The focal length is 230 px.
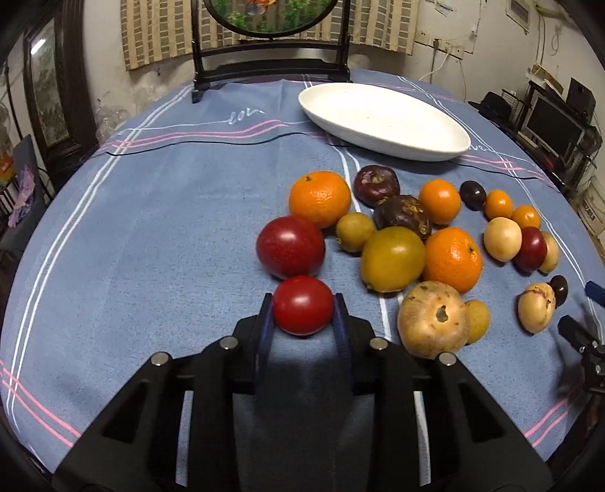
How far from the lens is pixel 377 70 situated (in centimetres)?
93.2

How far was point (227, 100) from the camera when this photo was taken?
0.361m

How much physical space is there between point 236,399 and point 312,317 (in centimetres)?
6.0

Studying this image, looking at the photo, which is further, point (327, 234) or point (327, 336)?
point (327, 234)

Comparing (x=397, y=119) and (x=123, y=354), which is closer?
(x=123, y=354)

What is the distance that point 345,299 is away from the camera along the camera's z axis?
136mm

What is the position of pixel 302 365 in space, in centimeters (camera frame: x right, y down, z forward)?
(0.0, 6.6, 11.0)

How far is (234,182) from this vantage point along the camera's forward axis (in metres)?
0.203

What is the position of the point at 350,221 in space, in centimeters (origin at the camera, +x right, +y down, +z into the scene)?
(3.1, -1.1, 14.4)

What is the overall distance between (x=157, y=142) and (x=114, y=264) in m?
0.196

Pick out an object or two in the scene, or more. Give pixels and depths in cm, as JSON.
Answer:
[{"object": "dish", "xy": [382, 119], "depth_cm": 31.1}, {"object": "small red tomato", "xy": [302, 304], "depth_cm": 10.5}, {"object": "larger red fruit", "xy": [290, 246], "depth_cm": 12.1}, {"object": "yellow-green fruit", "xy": [393, 259], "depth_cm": 12.0}]

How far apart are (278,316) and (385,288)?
6.3cm

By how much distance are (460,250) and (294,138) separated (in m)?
0.201

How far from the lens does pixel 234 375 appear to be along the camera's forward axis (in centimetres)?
6.3

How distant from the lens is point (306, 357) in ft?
0.369

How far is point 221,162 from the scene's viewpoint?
22.4 cm

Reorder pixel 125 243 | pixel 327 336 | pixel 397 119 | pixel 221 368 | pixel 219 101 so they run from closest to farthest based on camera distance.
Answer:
pixel 221 368 → pixel 327 336 → pixel 125 243 → pixel 397 119 → pixel 219 101

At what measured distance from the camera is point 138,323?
0.116m
